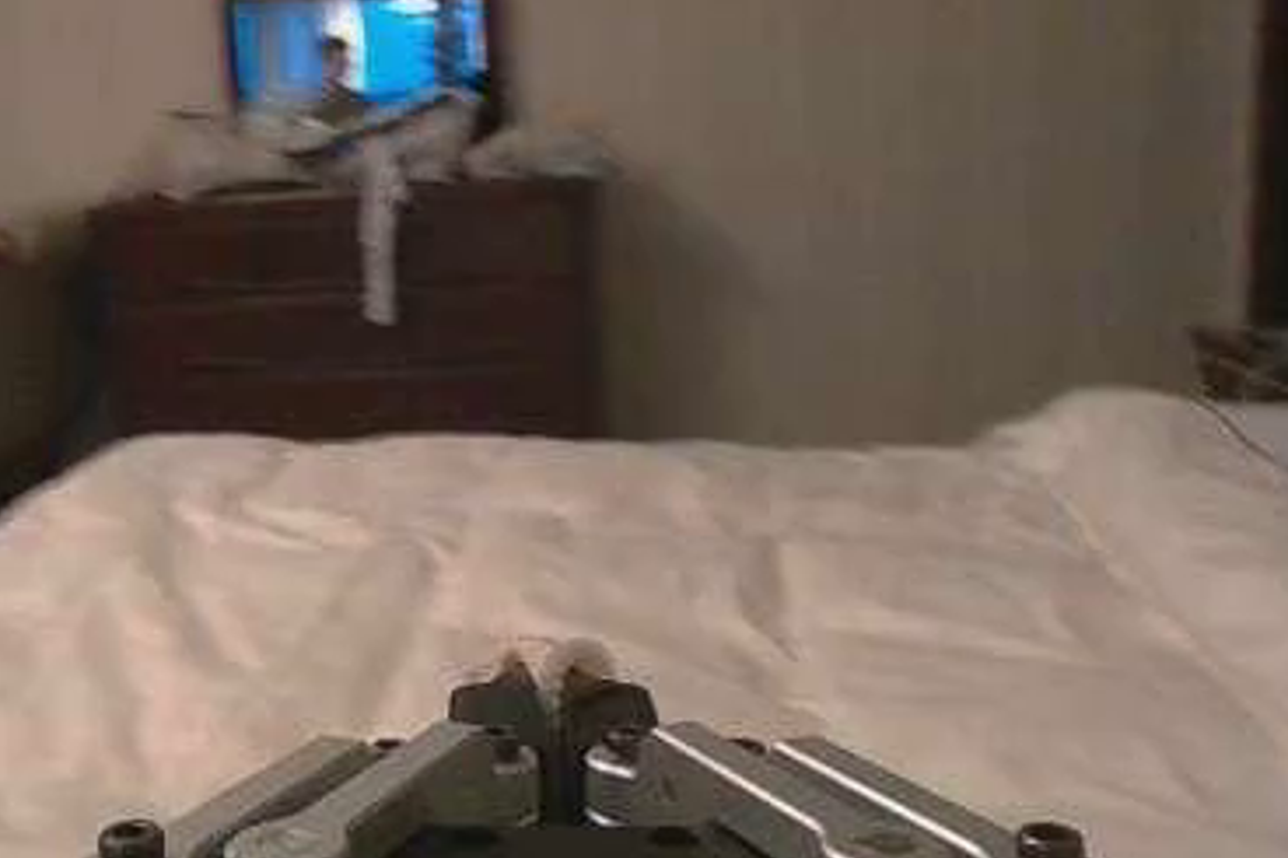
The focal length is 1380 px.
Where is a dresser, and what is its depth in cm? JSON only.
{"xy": [236, 327], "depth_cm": 319.3}
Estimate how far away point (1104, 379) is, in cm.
347.6
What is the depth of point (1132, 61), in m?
3.335
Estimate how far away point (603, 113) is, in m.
3.502
